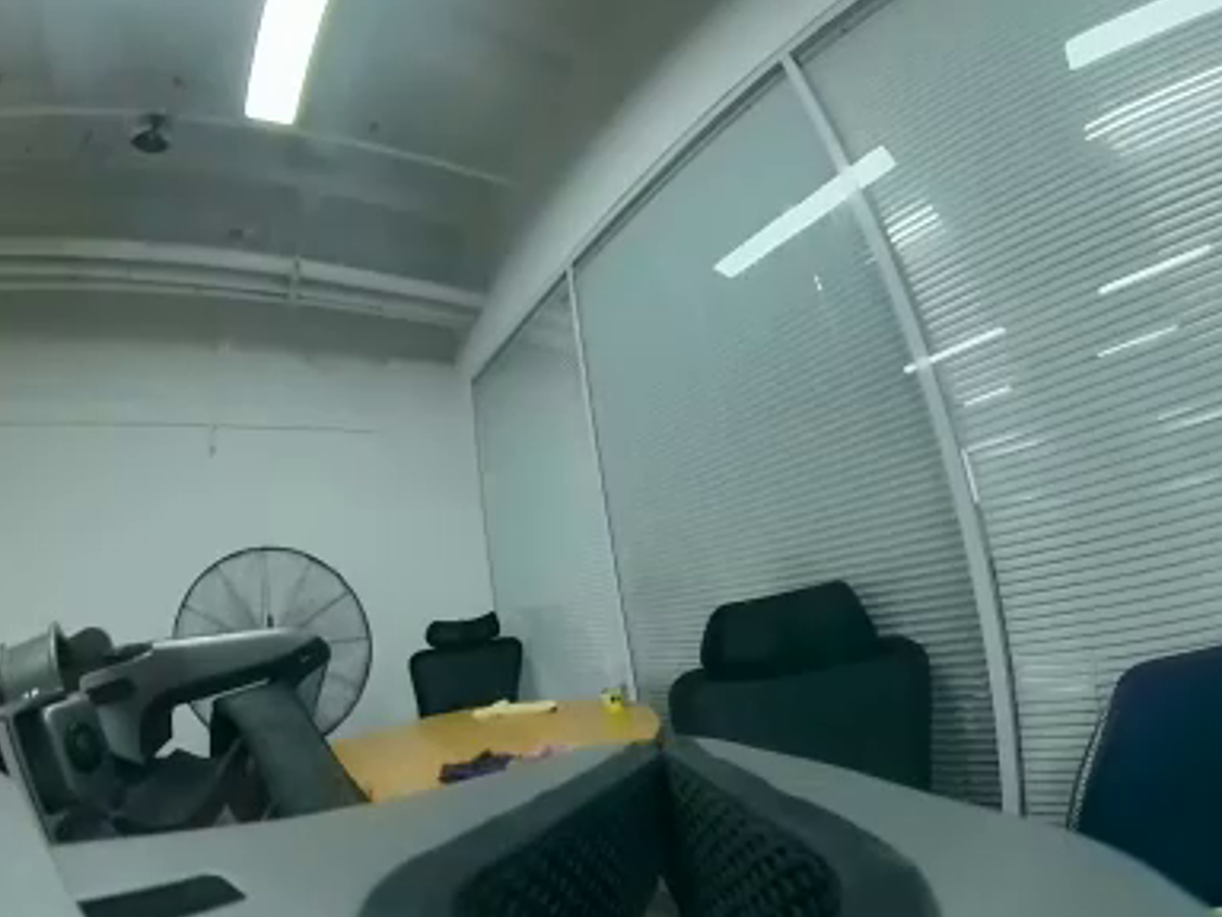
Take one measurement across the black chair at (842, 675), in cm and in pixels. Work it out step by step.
Physical span ≈ 45.7 cm
Endpoints: (700, 642), (929, 696)
Span in pixels = √((929 - 700)² + (696 - 642)²) = 235 px
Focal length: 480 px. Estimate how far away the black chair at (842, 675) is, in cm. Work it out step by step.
Distance from the camera = focal length × physical span / span in pixels = 480 × 45.7 / 235 = 93.3 cm
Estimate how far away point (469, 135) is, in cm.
202.9
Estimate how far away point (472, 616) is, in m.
2.206
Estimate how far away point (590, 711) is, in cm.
130.0
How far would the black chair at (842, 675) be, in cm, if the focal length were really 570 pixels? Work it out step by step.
Distance from the camera = focal length × physical span / span in pixels = 570 × 45.7 / 235 = 110.8 cm
